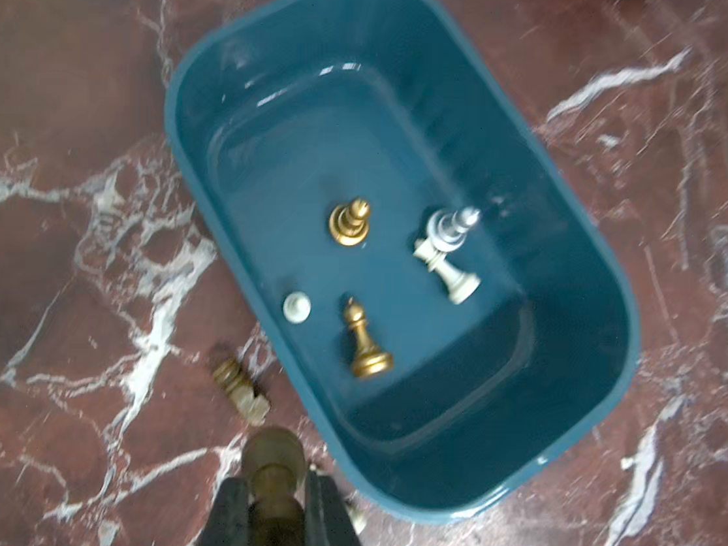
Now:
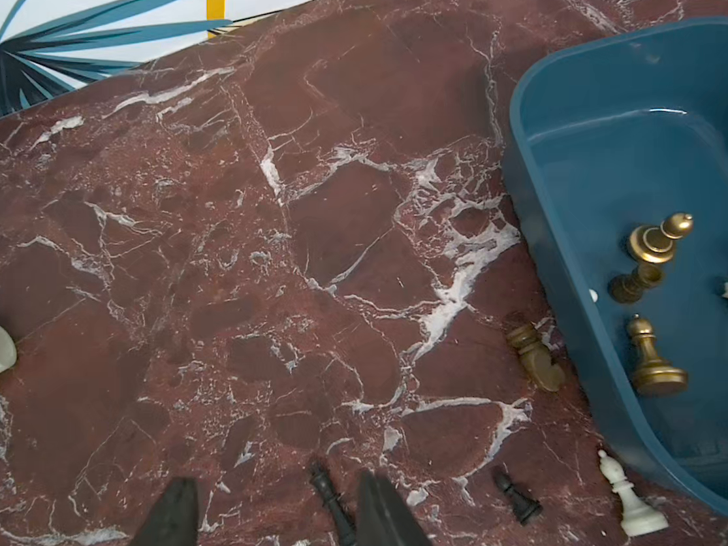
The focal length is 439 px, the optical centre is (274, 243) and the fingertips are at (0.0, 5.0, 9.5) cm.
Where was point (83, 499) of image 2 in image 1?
out of view
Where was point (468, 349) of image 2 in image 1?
[177, 399]
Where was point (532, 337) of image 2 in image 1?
[235, 371]
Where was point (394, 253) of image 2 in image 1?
[80, 307]
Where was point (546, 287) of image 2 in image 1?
[247, 303]
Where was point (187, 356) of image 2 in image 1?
out of view
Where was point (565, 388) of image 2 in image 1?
[274, 413]
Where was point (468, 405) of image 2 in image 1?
[184, 463]
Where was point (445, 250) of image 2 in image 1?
[139, 288]
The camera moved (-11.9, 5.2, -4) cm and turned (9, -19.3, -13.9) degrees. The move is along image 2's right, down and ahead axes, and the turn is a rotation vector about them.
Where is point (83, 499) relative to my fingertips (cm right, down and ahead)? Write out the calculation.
Same point in image 1: out of view, so can't triangulate
Depth ≈ 29.1 cm
Right of the camera ≈ -12.7 cm
Down from the camera ≈ 15.9 cm
From the fingertips = (right, down, depth) − fingertips = (-12.7, 15.9, 29.1) − (0.0, 5.0, 9.5) = (-12.7, 10.9, 19.6) cm
Between the fingers? no
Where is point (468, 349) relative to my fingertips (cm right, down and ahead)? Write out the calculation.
Same point in image 1: (177, 399)
Lens distortion: small
Without the rotation = (177, 399) rotated by (-9, 19.3, 13.9) degrees = (280, 464)
Parallax in x = 280 − 468 = -188 px
Pixels from centre = 280 − 274 = 6 px
Depth = (focal length × move right − pixels from centre × move ahead) ÷ parallax = (439 × (-11.9) − 6 × (-4)) ÷ (-188) = (-5224.1 − (-24)) ÷ (-188) = -5200.1 ÷ (-188) = 27.7 cm
Right of the camera ≈ 12.2 cm
Down from the camera ≈ 6.2 cm
From the fingertips = (right, down, depth) − fingertips = (12.2, 6.2, 27.7) − (0.0, 5.0, 9.5) = (12.2, 1.2, 18.2) cm
Between the fingers? no
